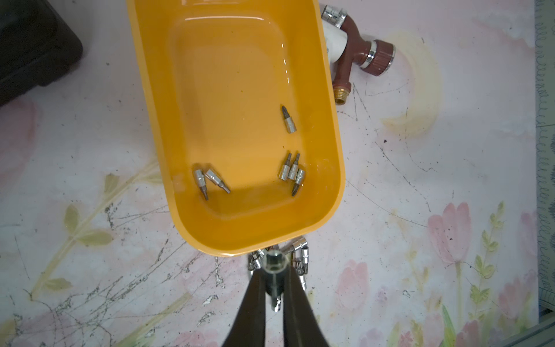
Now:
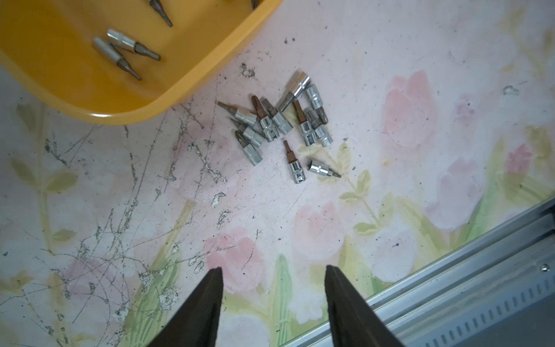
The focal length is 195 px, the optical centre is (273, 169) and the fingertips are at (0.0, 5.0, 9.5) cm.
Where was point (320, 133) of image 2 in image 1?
[302, 279]
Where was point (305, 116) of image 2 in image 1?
[296, 264]
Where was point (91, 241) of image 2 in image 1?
[79, 299]
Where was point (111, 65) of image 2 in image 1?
[195, 184]
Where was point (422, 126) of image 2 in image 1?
[358, 297]
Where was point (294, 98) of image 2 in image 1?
[294, 250]
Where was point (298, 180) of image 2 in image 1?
[276, 309]
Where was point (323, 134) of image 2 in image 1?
[303, 280]
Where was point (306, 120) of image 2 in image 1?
[296, 267]
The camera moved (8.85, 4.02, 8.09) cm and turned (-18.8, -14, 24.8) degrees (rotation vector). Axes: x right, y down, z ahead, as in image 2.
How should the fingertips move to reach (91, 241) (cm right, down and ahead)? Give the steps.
Match in image 1: (79, 299)
Lens distortion: small
Without the rotation = (79, 299) rotated by (18.8, 14, -24.8) degrees = (214, 250)
Disparity in x = 214 − 91 = 123 px
Pixels from centre = 214 − 273 = -59 px
Depth = (focal length × move right − pixels from centre × move ahead) / disparity = (195 × 8.85 − (-59) × 8.09) / 123 = (1725.75 − (-477.31)) / 123 = 2203.06 / 123 = 17.9 cm
Right of the camera ≈ -16.8 cm
Down from the camera ≈ 6.3 cm
From the fingertips = (right, down, depth) − fingertips = (-16.8, 6.3, 17.9) − (0.0, 5.0, 9.5) = (-16.8, 1.3, 8.4) cm
Would closing now pinch that exact spot? no
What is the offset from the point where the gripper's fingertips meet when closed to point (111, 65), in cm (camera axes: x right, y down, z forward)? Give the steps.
Match in image 1: (195, 184)
Lens distortion: small
Without the rotation = (195, 184) rotated by (18.8, 14, -24.8) degrees = (244, 142)
Disparity in x = 244 − 111 = 133 px
Pixels from centre = 244 − 273 = -29 px
Depth = (focal length × move right − pixels from centre × move ahead) / disparity = (195 × 8.85 − (-29) × 8.09) / 133 = (1725.75 − (-234.61)) / 133 = 1960.36 / 133 = 14.7 cm
Right of the camera ≈ -12.3 cm
Down from the camera ≈ -7.3 cm
From the fingertips = (right, down, depth) − fingertips = (-12.3, -7.3, 14.7) − (0.0, 5.0, 9.5) = (-12.3, -12.3, 5.2) cm
Would closing now pinch that exact spot? no
